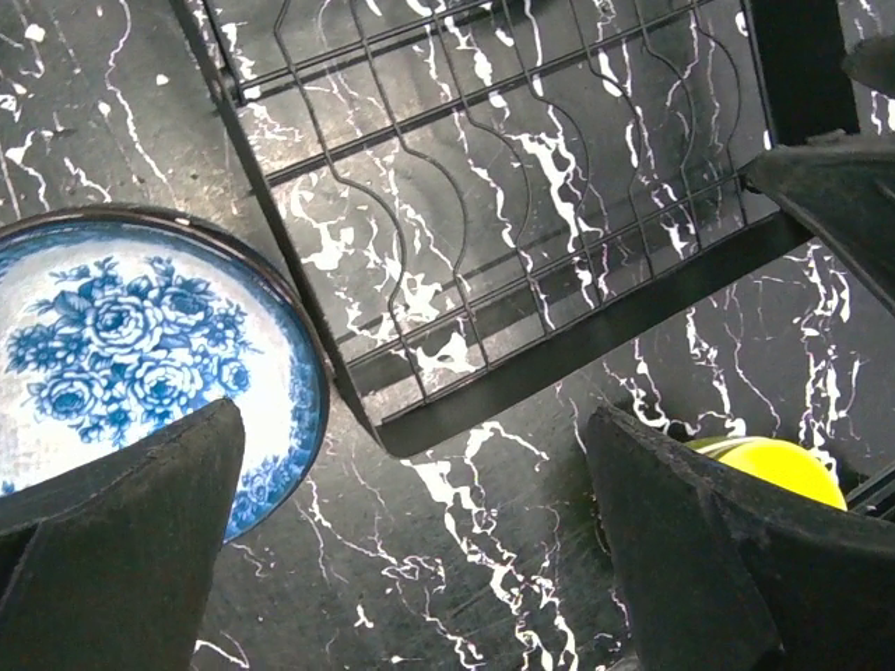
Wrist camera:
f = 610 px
measured depth of the blue-and-white patterned bowl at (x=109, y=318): 21.3 centimeters.
the dish rack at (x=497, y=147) observed depth: 31.2 centimeters.
the dish rack left/right of gripper: Right.
the blue-and-white patterned bowl offset from gripper (L/R): 10.9 centimeters to the left.
